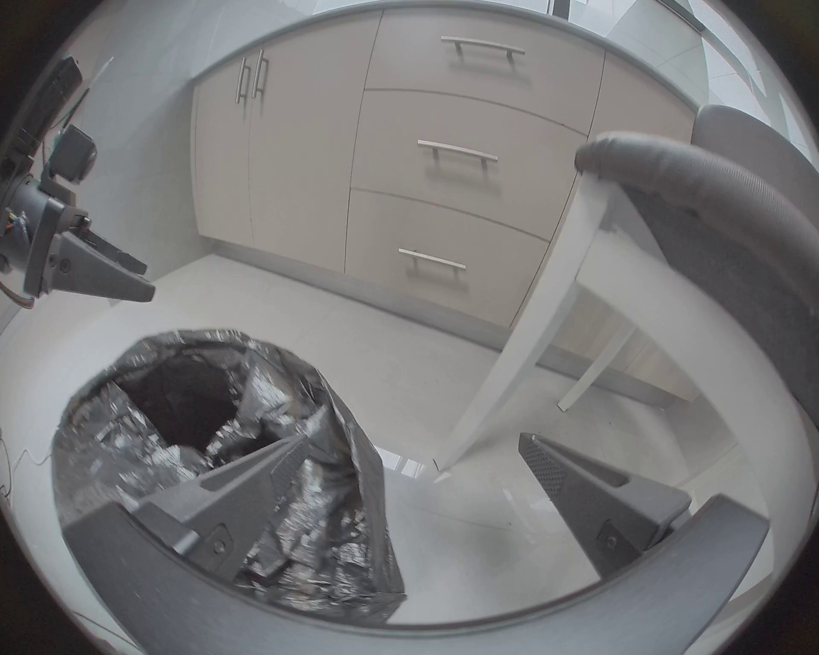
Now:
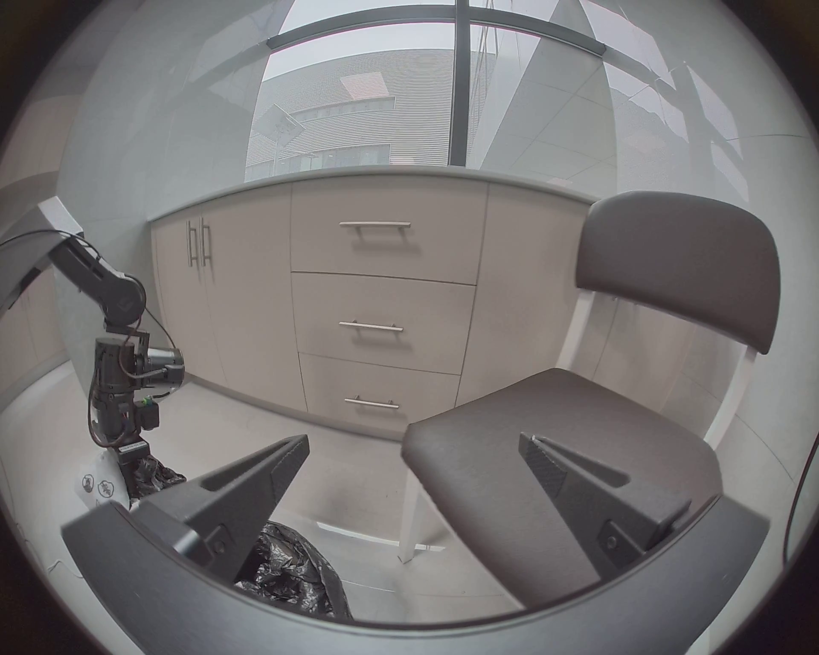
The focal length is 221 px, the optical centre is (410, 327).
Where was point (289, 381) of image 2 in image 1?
[330, 229]
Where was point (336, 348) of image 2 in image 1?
[402, 182]
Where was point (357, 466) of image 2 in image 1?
[393, 345]
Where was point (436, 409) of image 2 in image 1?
[508, 284]
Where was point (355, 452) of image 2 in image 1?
[393, 330]
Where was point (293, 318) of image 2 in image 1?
[354, 145]
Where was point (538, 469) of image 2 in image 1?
on the gripper
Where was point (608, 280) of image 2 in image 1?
out of view
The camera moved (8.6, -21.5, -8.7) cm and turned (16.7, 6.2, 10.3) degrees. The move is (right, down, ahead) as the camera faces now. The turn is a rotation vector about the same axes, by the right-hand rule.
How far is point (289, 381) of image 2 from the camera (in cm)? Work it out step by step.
Same point in image 1: (330, 229)
Lens distortion: too large to triangulate
Estimated depth ~ 62.3 cm
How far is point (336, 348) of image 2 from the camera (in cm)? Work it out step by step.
Same point in image 1: (402, 182)
Lens distortion: too large to triangulate
Estimated depth ~ 55.9 cm
